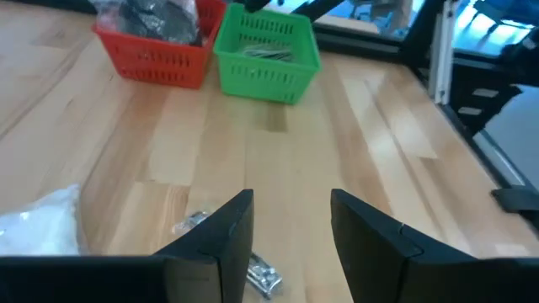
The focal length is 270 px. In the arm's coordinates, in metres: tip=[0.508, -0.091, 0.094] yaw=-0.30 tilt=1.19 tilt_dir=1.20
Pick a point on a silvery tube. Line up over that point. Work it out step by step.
Silvery tube: at (263, 276)
Spot straight below the gripper: (263, 294)
Offset right in the image ≈ 0.000 m
Offset up in the image ≈ 0.011 m
Image right, in the arm's axes = (cos(yaw), sin(yaw)) = (cos(-0.30), sin(-0.30)) = (0.955, -0.296)
Image up, in the arm's axes = (-sin(yaw), cos(yaw)) = (0.296, 0.955)
Move = offset right × image right + offset up × image up = 0.000 × (0.955, -0.296) + 0.011 × (0.296, 0.955) = (0.003, 0.011) m
Target = tip + move = (0.508, -0.091) + (0.003, 0.011) = (0.511, -0.080) m
Distance to move = √(0.003² + 0.011²) = 0.011 m
Lined up already (within 0.02 m)? 0.011 < 0.02, so yes
